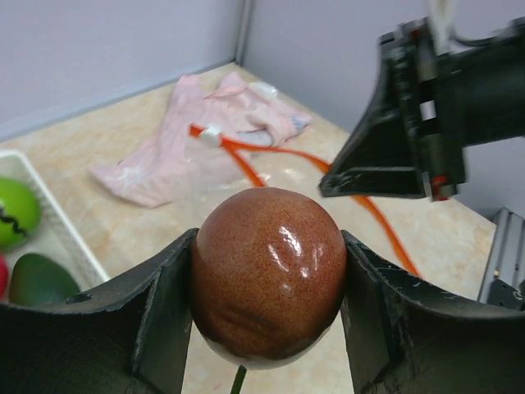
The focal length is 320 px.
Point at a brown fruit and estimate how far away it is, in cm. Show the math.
Position in the image: (268, 252)
Opposite edges: (268, 187), (268, 368)
Apparent span = 368 − 187 = 181 px
Real span ≈ 6.1 cm
Distance = focal length × real span ÷ apparent span = 320 × 6.1 ÷ 181 = 10.8 cm
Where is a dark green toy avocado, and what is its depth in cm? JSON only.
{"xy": [41, 281], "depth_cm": 31.2}
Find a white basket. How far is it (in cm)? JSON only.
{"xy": [57, 240], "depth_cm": 39.3}
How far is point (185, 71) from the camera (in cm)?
75.7
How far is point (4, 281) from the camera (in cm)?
31.9
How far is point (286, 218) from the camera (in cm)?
10.7
